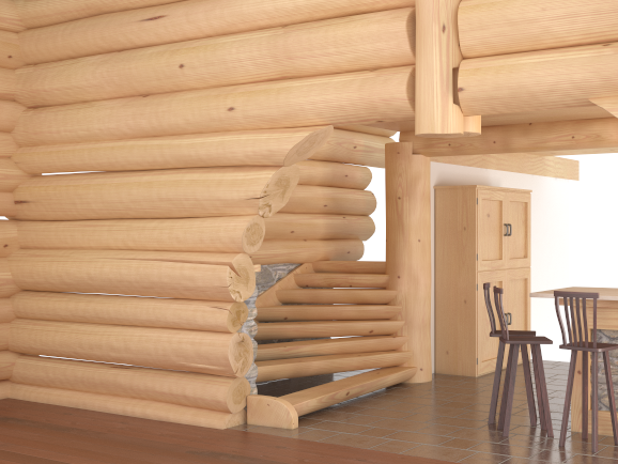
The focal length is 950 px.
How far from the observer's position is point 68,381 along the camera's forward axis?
999 cm

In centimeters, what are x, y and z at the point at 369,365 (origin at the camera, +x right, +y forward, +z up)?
(69, 1082, -152)

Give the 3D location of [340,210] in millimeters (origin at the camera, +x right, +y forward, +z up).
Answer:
(418, 12568, 289)

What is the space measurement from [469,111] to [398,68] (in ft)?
2.41

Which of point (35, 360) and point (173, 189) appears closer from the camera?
point (173, 189)

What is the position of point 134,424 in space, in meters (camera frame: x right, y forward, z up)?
(-1.65, 8.95, -1.83)

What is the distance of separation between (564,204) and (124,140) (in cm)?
903

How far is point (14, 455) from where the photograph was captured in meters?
7.72

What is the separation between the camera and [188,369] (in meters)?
9.10

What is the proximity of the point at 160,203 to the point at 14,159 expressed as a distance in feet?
7.31

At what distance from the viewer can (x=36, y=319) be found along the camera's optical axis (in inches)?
409

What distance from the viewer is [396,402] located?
10084mm

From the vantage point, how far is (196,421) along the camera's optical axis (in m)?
8.91

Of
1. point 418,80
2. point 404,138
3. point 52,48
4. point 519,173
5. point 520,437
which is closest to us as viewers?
point 418,80

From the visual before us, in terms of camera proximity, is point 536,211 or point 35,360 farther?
point 536,211

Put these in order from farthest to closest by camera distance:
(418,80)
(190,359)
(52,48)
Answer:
(52,48), (190,359), (418,80)

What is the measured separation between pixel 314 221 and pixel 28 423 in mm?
4526

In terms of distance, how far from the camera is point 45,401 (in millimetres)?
10102

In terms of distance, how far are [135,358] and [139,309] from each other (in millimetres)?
494

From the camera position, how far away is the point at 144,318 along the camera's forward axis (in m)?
9.35

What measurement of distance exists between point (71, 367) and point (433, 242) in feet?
15.8

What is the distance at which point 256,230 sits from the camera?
8861 mm
